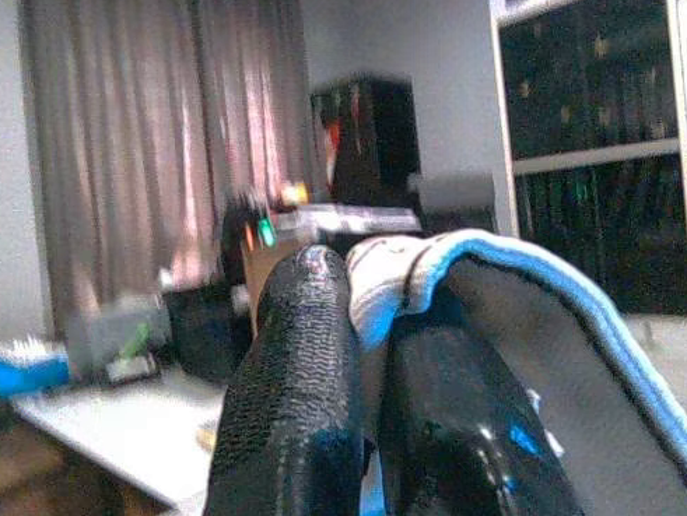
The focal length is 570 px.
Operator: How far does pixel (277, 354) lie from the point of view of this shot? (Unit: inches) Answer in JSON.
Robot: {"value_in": 2.7}
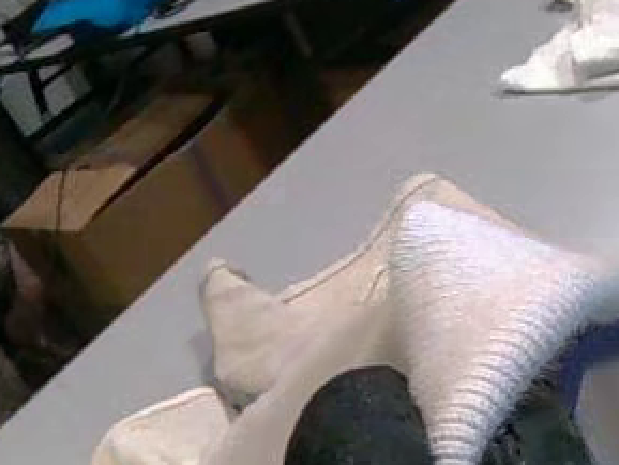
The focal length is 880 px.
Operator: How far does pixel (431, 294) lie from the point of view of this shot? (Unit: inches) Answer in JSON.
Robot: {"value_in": 3.4}
